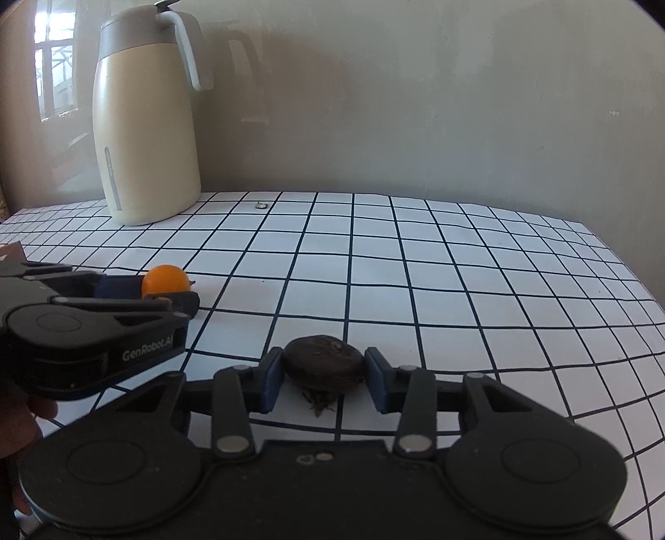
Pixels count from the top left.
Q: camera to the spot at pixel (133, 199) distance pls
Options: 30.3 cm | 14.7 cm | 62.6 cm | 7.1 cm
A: 30.3 cm
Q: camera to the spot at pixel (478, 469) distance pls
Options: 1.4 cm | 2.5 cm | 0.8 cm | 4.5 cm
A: 4.5 cm
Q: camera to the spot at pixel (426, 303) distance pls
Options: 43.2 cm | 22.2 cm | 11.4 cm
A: 22.2 cm
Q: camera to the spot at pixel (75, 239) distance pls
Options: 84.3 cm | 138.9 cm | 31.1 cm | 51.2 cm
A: 31.1 cm
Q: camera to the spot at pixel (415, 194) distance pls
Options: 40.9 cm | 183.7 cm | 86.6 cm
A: 40.9 cm
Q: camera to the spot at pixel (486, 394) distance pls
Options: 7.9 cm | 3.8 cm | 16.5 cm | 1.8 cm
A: 7.9 cm
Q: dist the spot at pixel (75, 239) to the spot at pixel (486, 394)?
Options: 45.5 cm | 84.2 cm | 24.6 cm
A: 45.5 cm
